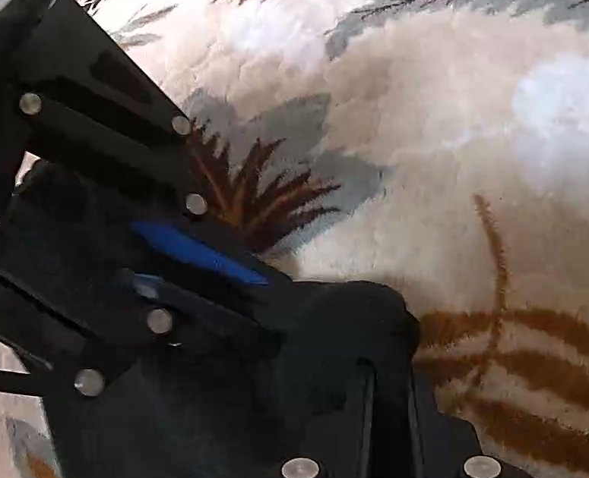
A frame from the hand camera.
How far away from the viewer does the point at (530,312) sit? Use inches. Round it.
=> 5 inches
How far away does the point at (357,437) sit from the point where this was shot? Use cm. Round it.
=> 9 centimeters
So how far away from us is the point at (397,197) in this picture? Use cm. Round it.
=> 17 centimeters
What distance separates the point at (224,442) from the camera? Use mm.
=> 151 millimeters
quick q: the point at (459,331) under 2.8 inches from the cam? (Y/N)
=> N
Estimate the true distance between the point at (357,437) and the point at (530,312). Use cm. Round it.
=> 7 centimeters
